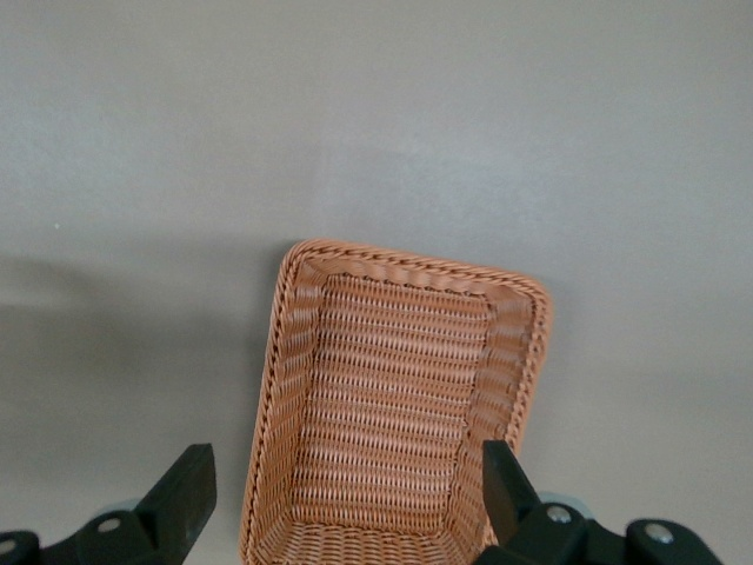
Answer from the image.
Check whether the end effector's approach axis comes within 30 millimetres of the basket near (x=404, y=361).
no
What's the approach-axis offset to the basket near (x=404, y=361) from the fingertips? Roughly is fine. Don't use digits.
two hundred ninety-nine millimetres
